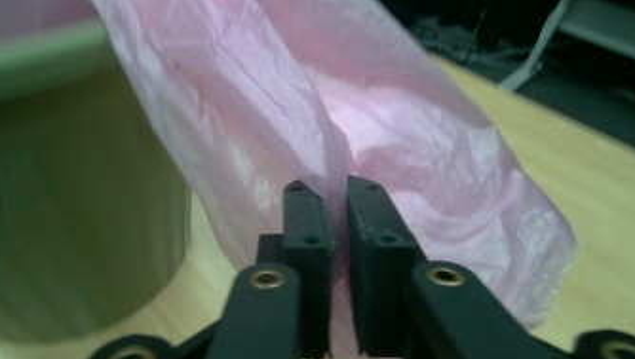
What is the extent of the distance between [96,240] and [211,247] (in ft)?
0.40

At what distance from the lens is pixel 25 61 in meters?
0.11

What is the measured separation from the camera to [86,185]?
0.16 m

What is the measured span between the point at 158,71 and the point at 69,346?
214 mm

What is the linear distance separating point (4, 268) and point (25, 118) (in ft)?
0.28

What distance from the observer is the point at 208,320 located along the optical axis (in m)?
0.27

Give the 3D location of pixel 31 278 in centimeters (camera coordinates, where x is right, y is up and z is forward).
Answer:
(-13.2, -4.6, 18.3)

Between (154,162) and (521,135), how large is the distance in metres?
0.41

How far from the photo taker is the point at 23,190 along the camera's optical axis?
0.15 metres

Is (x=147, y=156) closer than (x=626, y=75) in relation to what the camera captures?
Yes

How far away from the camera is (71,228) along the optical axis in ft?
0.57

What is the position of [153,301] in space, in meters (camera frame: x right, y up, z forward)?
(-0.110, -0.081, 0.269)

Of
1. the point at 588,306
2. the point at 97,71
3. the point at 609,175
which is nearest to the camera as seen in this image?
the point at 97,71

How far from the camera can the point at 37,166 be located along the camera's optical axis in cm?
14.3

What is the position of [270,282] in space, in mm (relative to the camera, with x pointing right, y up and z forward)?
(-8, -17, 69)

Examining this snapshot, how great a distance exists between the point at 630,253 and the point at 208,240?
35.5cm

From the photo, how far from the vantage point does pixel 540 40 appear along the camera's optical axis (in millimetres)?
1811

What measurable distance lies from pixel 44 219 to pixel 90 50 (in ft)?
0.30

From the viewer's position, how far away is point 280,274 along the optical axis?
0.07 m

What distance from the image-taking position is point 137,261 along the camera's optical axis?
0.23 m

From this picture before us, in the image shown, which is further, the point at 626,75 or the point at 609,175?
the point at 626,75

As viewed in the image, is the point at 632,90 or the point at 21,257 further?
the point at 632,90

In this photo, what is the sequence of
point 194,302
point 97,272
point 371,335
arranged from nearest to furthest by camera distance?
point 371,335
point 97,272
point 194,302
